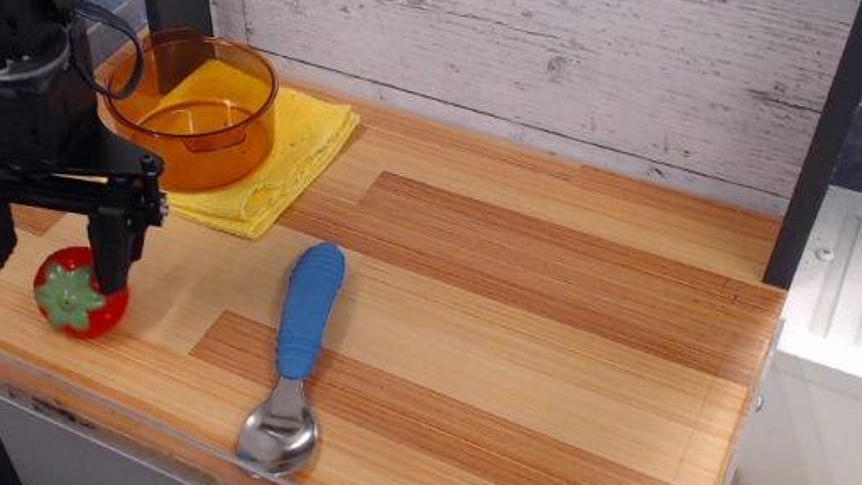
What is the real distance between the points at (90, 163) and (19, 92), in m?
0.039
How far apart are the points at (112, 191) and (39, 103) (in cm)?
4.7
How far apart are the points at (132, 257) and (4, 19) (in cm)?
12.8
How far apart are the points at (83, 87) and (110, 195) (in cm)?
4.4
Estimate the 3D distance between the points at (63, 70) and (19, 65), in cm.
2.5
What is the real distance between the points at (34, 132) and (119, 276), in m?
0.072
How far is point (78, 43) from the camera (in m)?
0.389
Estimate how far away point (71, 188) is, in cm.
40.7
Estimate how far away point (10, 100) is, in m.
0.368
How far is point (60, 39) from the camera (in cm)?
36.9
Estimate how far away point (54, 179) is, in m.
0.410
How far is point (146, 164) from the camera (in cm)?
39.2
